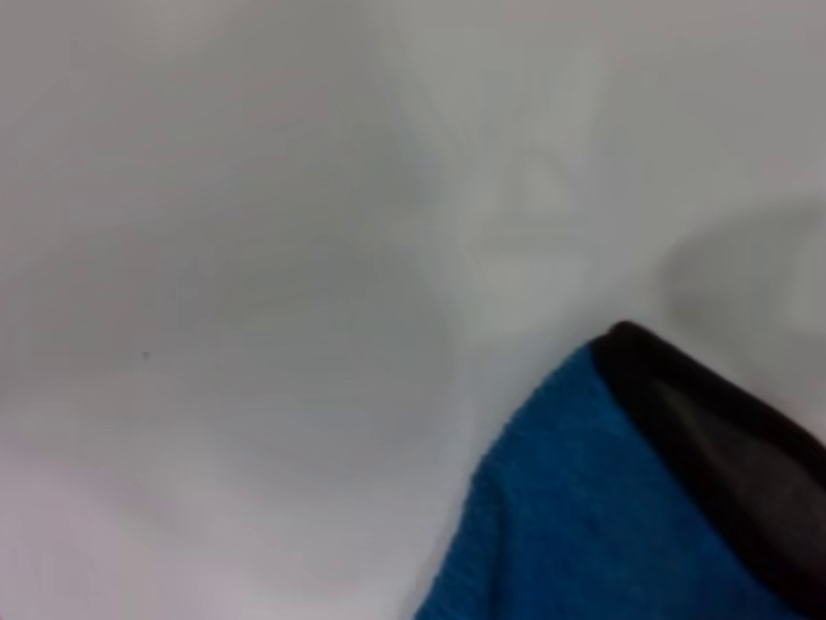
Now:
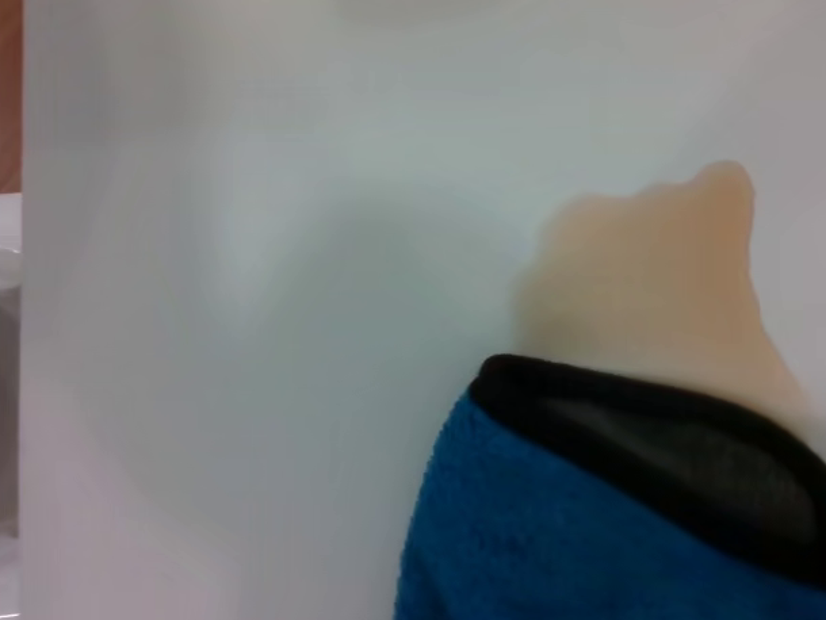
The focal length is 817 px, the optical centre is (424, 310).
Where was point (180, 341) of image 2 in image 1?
out of view
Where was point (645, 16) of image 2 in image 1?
out of view
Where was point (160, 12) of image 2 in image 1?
out of view
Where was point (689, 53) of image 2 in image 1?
out of view
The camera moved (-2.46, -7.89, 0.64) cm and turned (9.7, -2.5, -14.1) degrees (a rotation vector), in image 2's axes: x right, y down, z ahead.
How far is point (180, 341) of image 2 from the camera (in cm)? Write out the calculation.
Same point in image 1: out of view, so can't triangulate
Estimated depth ≈ 19.7 cm
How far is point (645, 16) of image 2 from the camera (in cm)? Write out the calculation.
Same point in image 1: out of view, so can't triangulate
Estimated depth ≈ 20.1 cm
